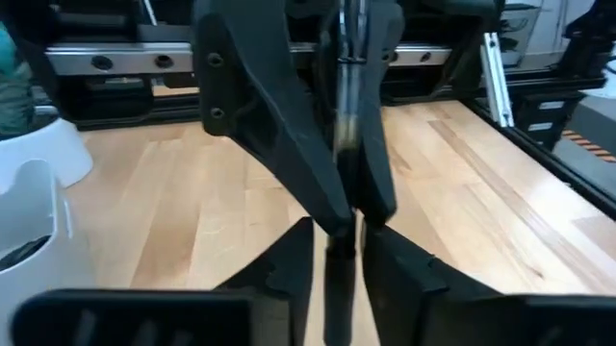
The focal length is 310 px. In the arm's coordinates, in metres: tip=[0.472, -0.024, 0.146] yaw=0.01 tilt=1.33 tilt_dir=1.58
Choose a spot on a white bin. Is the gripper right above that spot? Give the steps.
White bin: pixel (35, 211)
Spot straight below the gripper: (339, 230)
Offset right in the image ~ -0.264 m
Offset up in the image ~ 0.136 m
Image right, in the arm's axes = (cos(yaw), sin(yaw)) = (cos(0.01), sin(0.01)) = (1.000, 0.010)
Image up, in the arm's axes = (-sin(yaw), cos(yaw)) = (-0.010, 1.000)
Move = offset right * image right + offset up * image up = -0.264 * (1.000, 0.010) + 0.136 * (-0.010, 1.000) = (-0.265, 0.133) m
Goal = tip + move = (0.472, -0.024) + (-0.265, 0.133) = (0.207, 0.109) m
Length of the move = sqrt((-0.265)**2 + 0.133**2) = 0.297 m
Lined up (within 0.02 m)? 0.297 >= 0.02, so no
